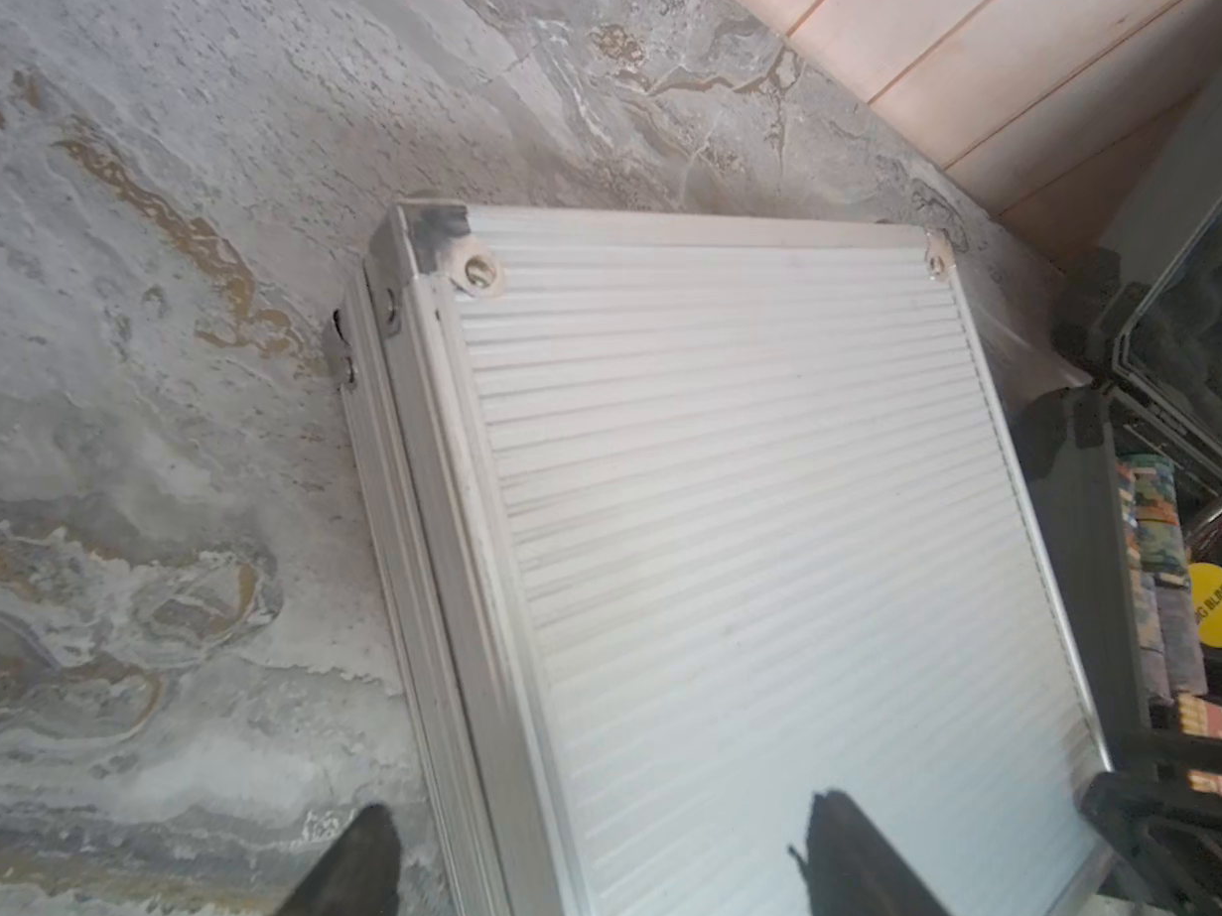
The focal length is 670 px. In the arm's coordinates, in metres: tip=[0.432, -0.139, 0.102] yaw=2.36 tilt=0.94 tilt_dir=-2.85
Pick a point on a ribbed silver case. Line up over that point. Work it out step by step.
Ribbed silver case: pixel (725, 605)
Spot straight below the gripper: (516, 797)
Gap right in the picture ≈ 0.046 m
Gap up in the picture ≈ 0.033 m
Picture right, in the arm's axes = (cos(yaw), sin(yaw)) = (cos(2.36), sin(2.36)) = (-0.710, 0.704)
Picture up, in the arm's axes = (-sin(yaw), cos(yaw)) = (-0.704, -0.710)
Move = gap right · picture right + gap up · picture up = 0.046 · (-0.710, 0.704) + 0.033 · (-0.704, -0.710) = (-0.056, 0.009) m
Target = tip + move = (0.432, -0.139) + (-0.056, 0.009) = (0.376, -0.130) m
Distance to move = √((-0.056)² + 0.009²) = 0.057 m
Lined up to begin with (within 0.02 m)? 0.057 ≥ 0.02, so no
